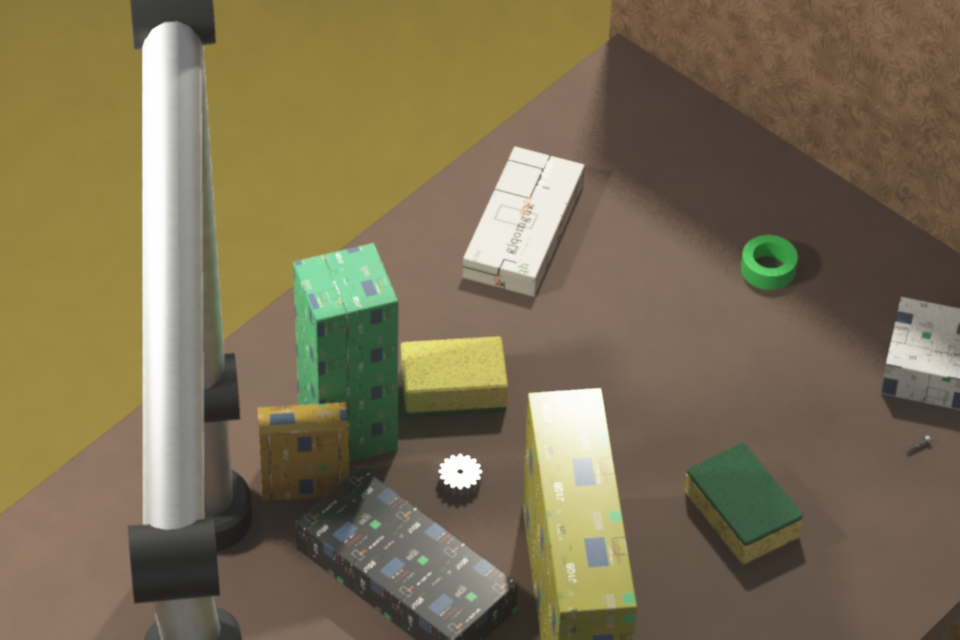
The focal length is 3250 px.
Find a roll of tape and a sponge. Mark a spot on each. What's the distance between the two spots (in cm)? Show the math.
Roll of tape: at (767, 274), depth: about 297.8 cm
Sponge: at (743, 503), depth: about 279.0 cm
Difference across the image: about 20.3 cm
Depth difference = 297.8 - 279.0 = 18.8 cm
Distance = sqrt(difference across the image^2 + depth difference^2) = sqrt(20.3^2 + 18.8^2) = 27.7 cm
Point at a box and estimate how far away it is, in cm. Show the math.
Position in the image: (404, 563)
Edges: (319, 502), (492, 630)
Size in the image = sqrt((492 - 319)^2 + (630 - 502)^2) = 215 px
True size: about 18.6 cm
Distance = focal length * true size / size in the image = 3250 * 18.6 / 215 = 281.2 cm
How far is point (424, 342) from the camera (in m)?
2.893
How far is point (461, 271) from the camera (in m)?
2.997
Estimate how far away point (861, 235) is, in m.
3.036
